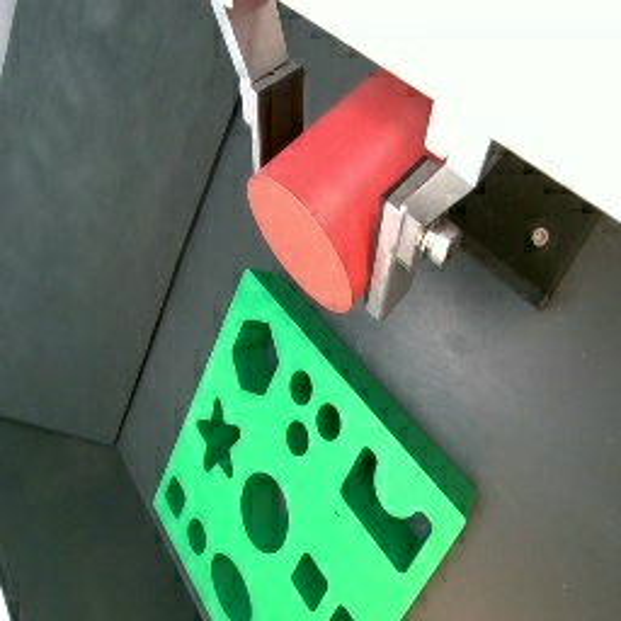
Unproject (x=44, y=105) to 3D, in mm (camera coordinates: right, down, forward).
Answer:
(-262, -158, 381)

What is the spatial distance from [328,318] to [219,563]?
21.0cm

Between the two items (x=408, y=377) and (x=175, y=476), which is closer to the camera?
(x=408, y=377)

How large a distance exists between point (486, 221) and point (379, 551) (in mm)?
196

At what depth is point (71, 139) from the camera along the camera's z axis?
39.5 centimetres

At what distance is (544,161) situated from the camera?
6.5 centimetres

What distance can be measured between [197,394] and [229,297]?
0.294 ft

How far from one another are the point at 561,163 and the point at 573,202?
233 millimetres

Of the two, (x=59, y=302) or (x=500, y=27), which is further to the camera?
(x=59, y=302)

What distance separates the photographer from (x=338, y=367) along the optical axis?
0.986 feet

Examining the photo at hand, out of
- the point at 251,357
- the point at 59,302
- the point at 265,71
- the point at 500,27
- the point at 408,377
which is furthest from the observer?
the point at 59,302

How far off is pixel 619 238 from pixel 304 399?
0.236 metres

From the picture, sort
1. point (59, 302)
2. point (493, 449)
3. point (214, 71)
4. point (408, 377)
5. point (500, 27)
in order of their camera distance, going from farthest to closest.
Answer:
point (59, 302)
point (214, 71)
point (408, 377)
point (493, 449)
point (500, 27)

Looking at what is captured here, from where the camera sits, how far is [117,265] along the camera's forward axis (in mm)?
447

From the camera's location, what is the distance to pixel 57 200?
412mm

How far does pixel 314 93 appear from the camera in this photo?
366 mm

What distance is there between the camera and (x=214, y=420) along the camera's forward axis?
1.282 feet

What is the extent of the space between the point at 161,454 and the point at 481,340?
388 mm

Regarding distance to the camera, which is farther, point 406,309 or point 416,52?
point 406,309

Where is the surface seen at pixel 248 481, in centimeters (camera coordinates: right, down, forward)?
(-5.0, 11.5, 34.4)

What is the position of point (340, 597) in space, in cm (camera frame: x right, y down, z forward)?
(2.9, 16.4, 28.9)

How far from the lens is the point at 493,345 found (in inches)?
11.01

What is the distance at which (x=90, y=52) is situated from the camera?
1.221ft
